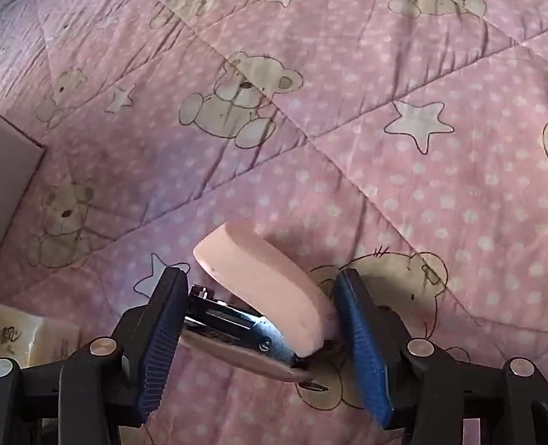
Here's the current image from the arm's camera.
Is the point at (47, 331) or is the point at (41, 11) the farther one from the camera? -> point at (41, 11)
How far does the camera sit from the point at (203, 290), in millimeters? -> 124
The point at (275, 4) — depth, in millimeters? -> 195
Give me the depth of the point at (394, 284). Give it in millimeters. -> 119
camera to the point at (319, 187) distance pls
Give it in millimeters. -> 142
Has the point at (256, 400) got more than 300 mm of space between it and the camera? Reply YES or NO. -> NO
